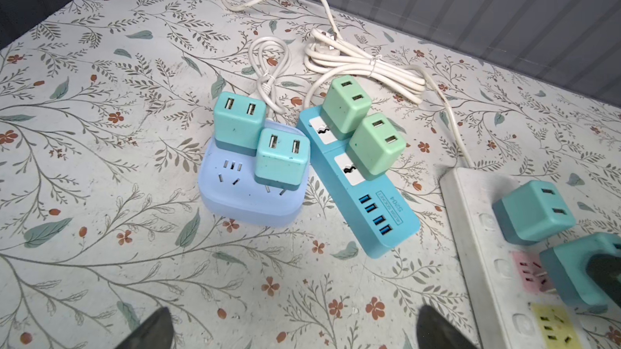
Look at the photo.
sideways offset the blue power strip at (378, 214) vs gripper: right: 8.0 cm
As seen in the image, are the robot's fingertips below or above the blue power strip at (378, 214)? below
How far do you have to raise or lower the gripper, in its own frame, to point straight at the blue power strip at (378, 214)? down: 5.4 cm
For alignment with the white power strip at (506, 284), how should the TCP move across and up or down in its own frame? right: 18.8 cm, down: 9.9 cm
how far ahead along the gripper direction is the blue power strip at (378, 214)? 13.8 cm
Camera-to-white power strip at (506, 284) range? 23.1 cm
